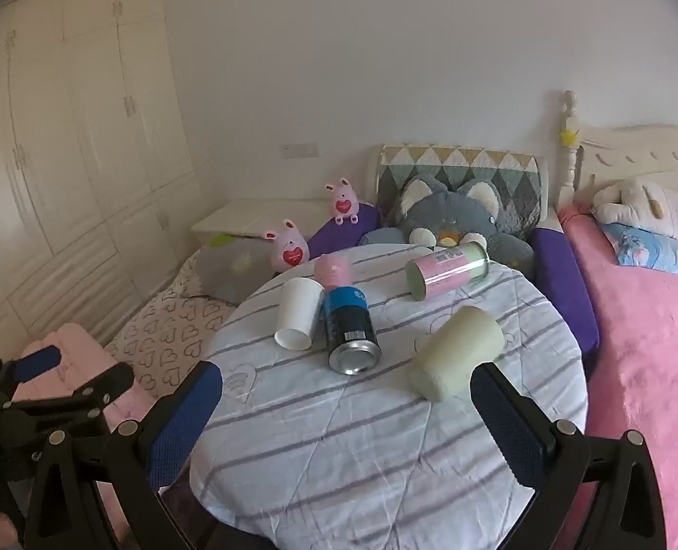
| camera range to point (243, 107) | 146.5 cm. |
| Euclidean distance point (357, 45) to point (407, 437) | 142.7 cm. |
| depth diff point (523, 201) - point (407, 437) | 64.1 cm. |
| farther of point (417, 108) and point (469, 211) | Point (417, 108). |
| point (357, 45) z-depth | 104.5 cm. |
| range to point (240, 210) | 172.7 cm. |
